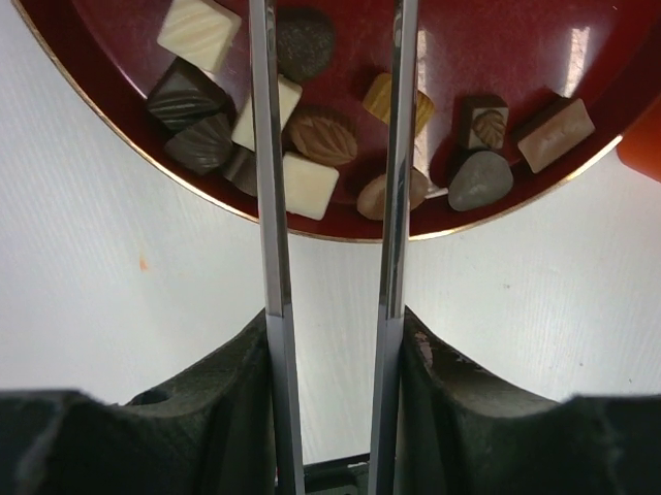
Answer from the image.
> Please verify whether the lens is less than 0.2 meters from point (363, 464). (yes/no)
No.
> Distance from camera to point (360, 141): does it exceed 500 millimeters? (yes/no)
No.
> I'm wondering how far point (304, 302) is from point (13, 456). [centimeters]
~24 centimeters.
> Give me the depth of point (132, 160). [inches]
~9 inches.
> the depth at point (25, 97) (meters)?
~0.20 meters.
